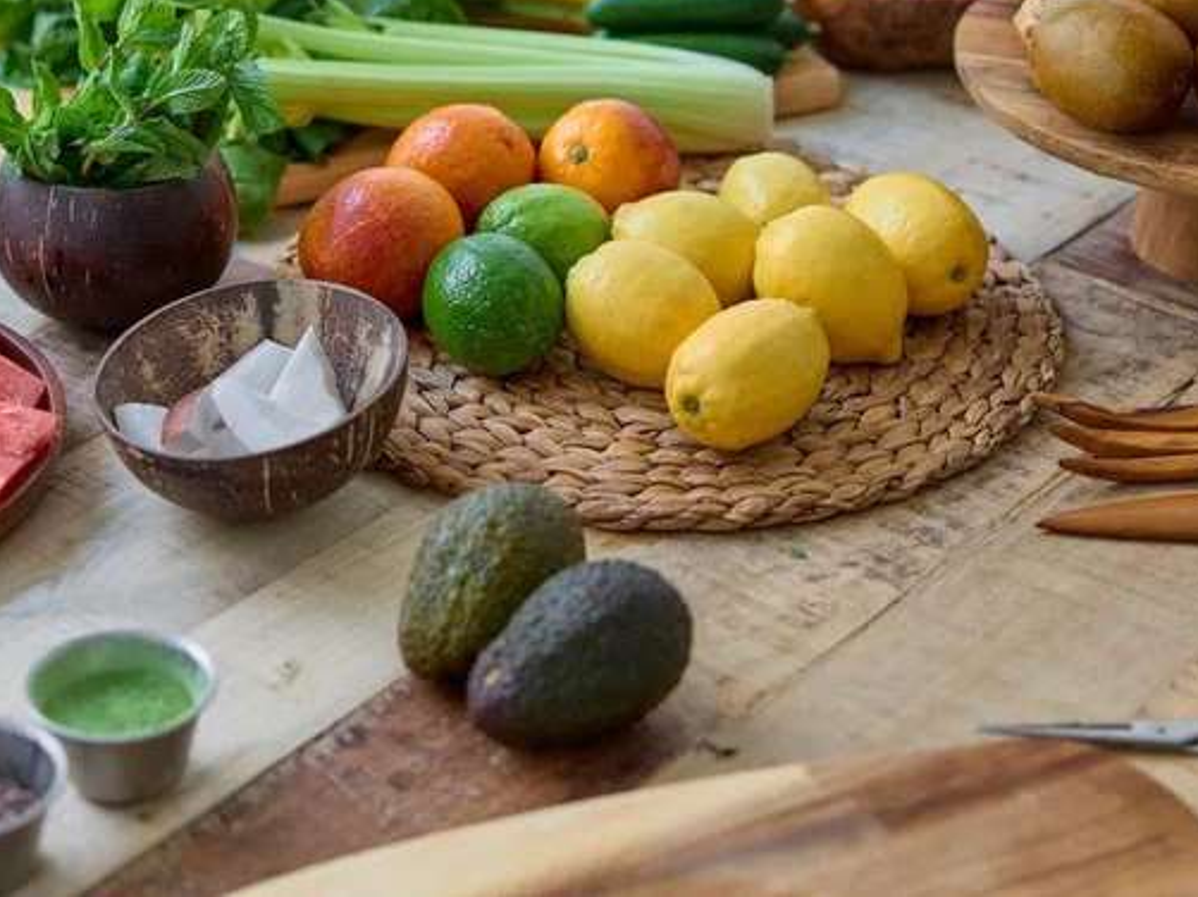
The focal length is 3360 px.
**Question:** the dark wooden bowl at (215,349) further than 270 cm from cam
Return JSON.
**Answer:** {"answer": false}

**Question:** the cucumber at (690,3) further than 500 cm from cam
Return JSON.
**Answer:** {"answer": false}

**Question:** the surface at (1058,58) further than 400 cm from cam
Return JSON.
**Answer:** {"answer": false}

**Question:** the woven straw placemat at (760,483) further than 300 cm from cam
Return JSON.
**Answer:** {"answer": false}

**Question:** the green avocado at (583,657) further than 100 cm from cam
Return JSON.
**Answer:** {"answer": true}

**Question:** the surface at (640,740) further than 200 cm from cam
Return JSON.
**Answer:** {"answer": false}

